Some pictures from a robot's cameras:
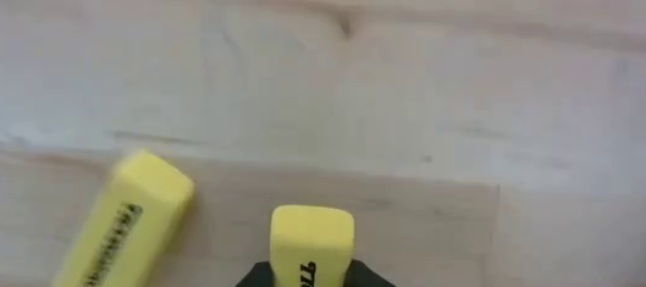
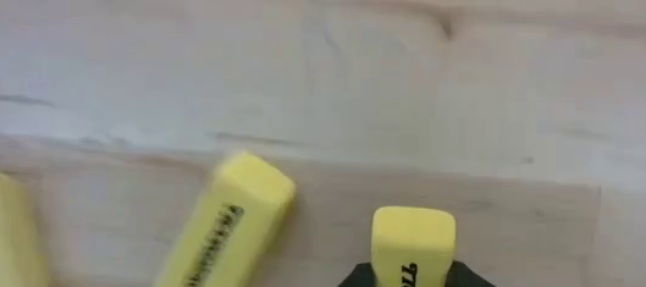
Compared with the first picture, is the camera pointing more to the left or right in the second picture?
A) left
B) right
A) left
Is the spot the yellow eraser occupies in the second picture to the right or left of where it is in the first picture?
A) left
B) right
B) right
